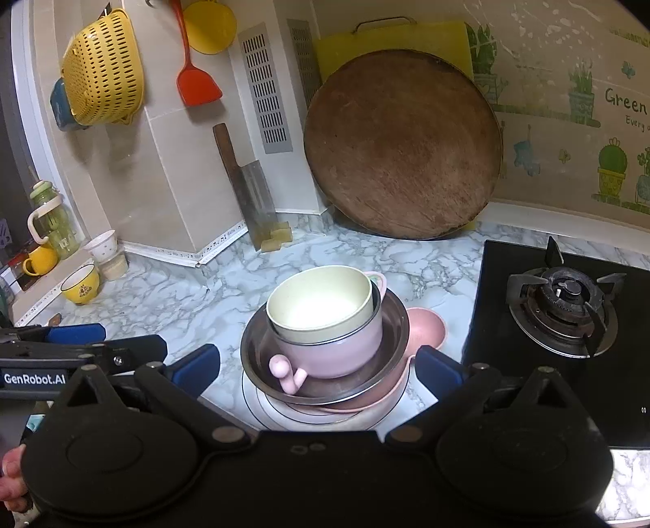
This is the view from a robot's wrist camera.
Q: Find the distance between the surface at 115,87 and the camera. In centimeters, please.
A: 33.3 centimeters
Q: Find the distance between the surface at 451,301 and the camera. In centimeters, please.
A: 44.0 centimeters
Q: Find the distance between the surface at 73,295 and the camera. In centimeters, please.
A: 61.8 centimeters
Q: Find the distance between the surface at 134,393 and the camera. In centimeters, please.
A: 7.3 centimeters
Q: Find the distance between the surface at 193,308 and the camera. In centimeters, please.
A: 55.2 centimeters
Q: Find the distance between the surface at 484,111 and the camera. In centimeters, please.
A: 37.9 centimeters
